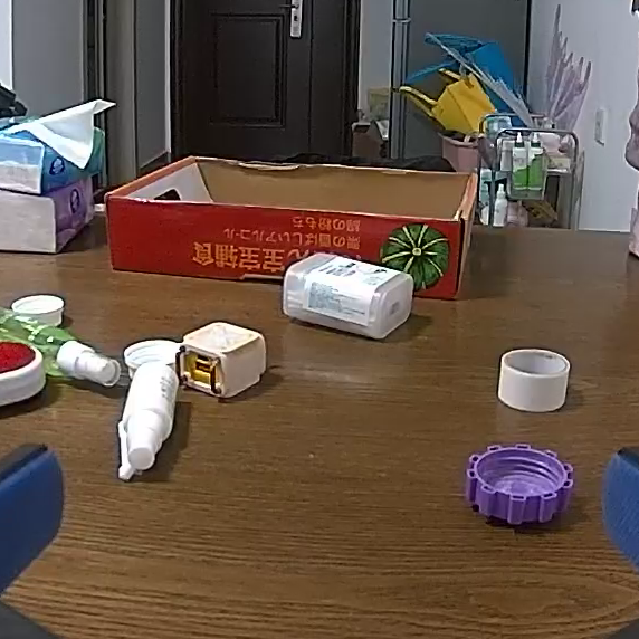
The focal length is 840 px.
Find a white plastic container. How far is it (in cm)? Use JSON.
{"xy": [349, 295], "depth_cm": 62.2}
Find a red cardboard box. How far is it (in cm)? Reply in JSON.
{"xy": [200, 213], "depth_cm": 73.6}
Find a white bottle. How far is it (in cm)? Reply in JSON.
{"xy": [144, 426], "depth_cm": 44.0}
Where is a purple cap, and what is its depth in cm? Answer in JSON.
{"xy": [511, 482], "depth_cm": 40.2}
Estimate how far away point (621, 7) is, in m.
1.967
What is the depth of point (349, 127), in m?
5.205
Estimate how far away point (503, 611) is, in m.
0.331
